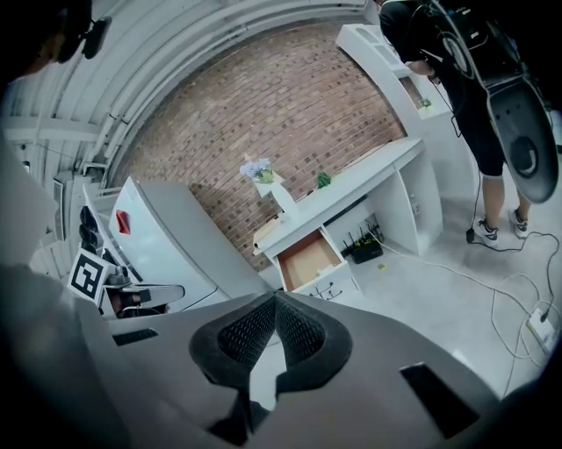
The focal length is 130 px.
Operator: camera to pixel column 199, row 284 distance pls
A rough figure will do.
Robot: 0.65 m.
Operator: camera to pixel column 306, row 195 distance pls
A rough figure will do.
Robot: 1.00 m.
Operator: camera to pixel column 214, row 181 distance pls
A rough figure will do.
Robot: 1.08 m.
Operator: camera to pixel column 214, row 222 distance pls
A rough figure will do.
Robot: 1.18 m.
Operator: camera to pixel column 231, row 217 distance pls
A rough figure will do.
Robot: 1.17 m.
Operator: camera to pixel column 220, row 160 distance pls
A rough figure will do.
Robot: 1.03 m.
